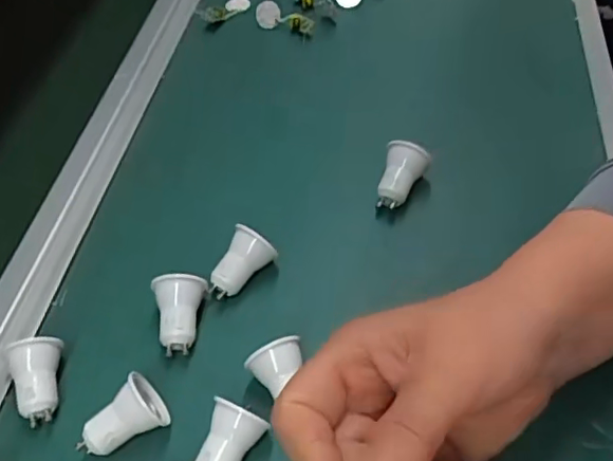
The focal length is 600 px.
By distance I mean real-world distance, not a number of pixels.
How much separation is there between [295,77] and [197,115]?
4.84 inches

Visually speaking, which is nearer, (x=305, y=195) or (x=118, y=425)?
(x=118, y=425)

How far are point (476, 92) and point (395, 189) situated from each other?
1.114 feet

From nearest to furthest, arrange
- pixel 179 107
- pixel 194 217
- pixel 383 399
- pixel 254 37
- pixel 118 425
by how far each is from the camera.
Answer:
pixel 383 399
pixel 118 425
pixel 254 37
pixel 179 107
pixel 194 217

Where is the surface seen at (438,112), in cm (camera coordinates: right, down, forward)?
(15.3, -13.7, 70.1)

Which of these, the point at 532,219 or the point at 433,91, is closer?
the point at 433,91

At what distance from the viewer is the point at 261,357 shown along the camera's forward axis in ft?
1.083

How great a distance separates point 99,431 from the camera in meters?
0.323

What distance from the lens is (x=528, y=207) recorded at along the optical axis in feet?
2.607

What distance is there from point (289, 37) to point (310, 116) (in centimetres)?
11.5

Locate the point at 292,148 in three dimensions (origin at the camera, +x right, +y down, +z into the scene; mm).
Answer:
(-17, -98, 727)

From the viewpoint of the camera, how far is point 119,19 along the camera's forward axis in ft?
4.677

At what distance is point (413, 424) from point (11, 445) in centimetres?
24.8

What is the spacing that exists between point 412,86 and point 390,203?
0.296 meters

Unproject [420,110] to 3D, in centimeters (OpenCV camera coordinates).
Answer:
(13.1, -13.8, 69.5)

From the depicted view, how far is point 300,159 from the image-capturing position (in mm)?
737

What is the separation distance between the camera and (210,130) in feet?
2.301

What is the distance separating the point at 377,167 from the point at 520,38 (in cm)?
21.8

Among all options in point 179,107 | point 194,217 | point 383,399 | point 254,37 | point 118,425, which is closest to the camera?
point 383,399

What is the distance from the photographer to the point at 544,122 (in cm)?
73.9

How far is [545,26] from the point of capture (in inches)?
25.62

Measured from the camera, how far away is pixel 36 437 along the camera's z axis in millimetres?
344
